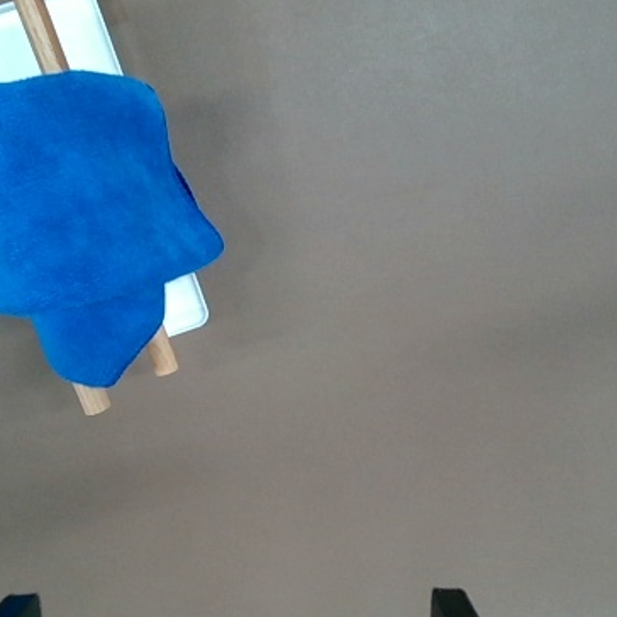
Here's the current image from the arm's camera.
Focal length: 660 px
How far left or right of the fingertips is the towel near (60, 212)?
Probably 10.2 cm to the left.
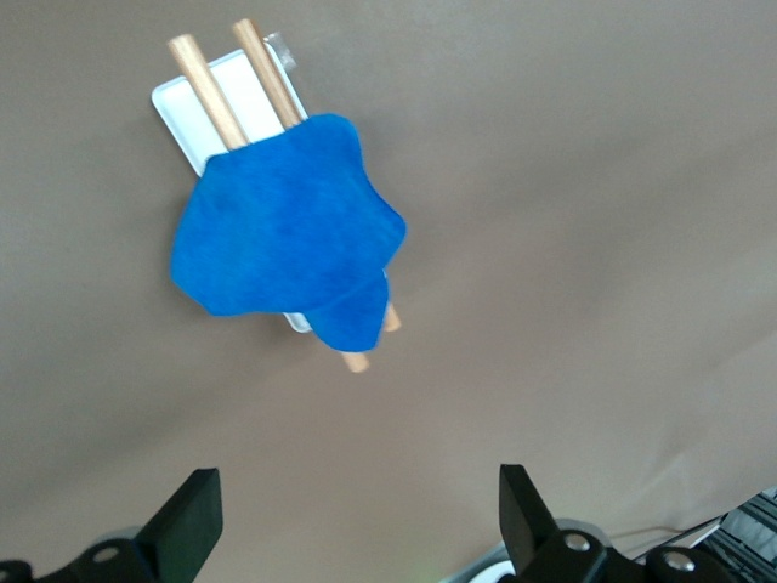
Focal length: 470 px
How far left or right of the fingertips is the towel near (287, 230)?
Probably 5.6 cm to the left.
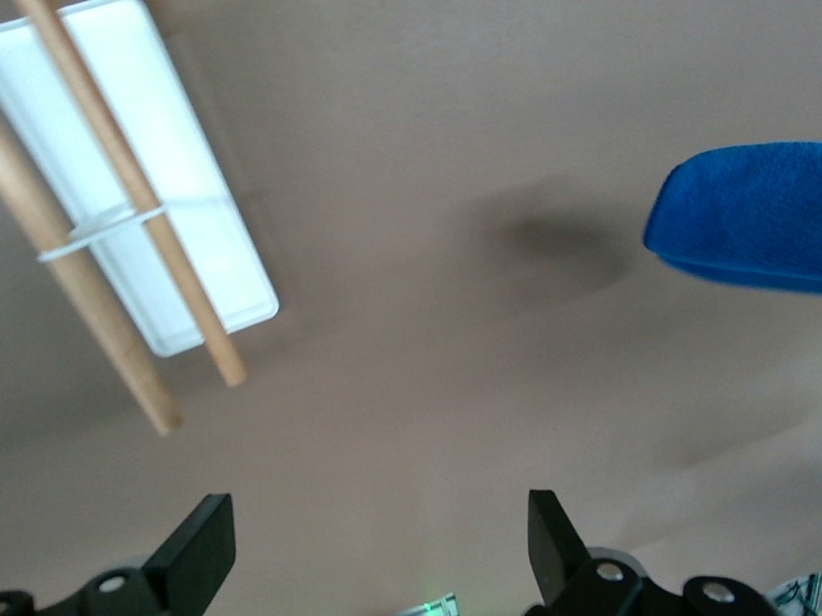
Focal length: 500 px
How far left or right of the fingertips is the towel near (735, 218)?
Probably 20.7 cm to the right.
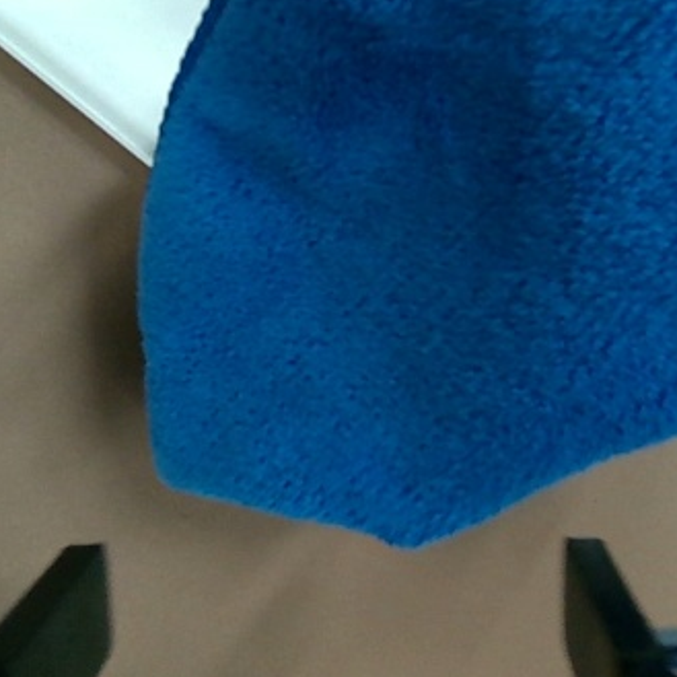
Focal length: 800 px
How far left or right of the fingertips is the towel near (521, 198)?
Probably 3.0 cm to the right.
